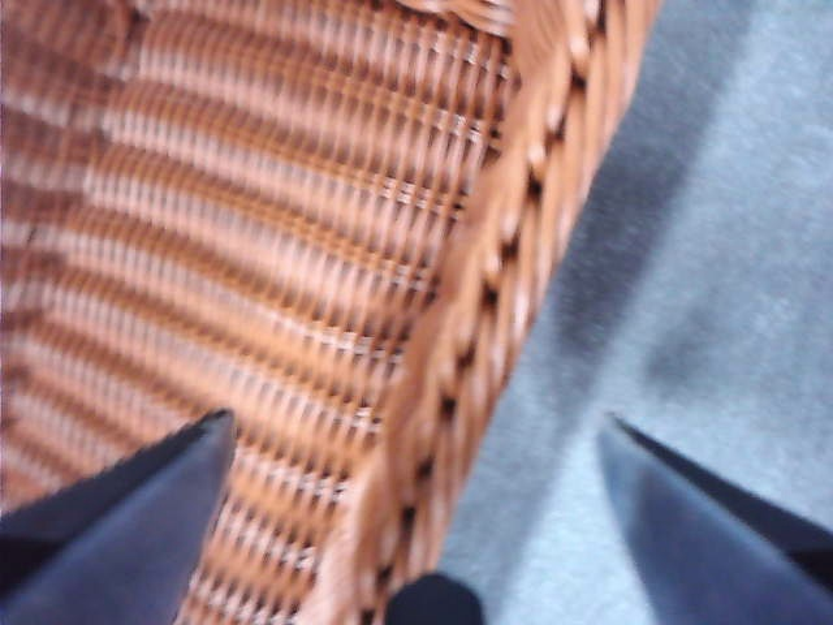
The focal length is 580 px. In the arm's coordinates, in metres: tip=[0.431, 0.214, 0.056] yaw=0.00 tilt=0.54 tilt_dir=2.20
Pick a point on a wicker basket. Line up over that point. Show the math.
Wicker basket: at (293, 214)
Spot straight below the gripper: (426, 423)
Gap right in the picture ≈ -0.052 m
Gap up in the picture ≈ 0.057 m
Picture right, in the arm's axes = (cos(yaw), sin(yaw)) = (cos(0.00), sin(0.00)) = (1.000, 0.000)
Picture up, in the arm's axes = (-sin(yaw), cos(yaw)) = (0.000, 1.000)
Move = gap right × picture right + gap up × picture up = -0.052 × (1.000, 0.000) + 0.057 × (0.000, 1.000) = (-0.052, 0.057) m
Target = tip + move = (0.431, 0.214) + (-0.052, 0.057) = (0.379, 0.271) m
Length of the move = √((-0.052)² + 0.057²) = 0.077 m
Lined up before moving (within 0.02 m)? 0.077 ≥ 0.02, so no
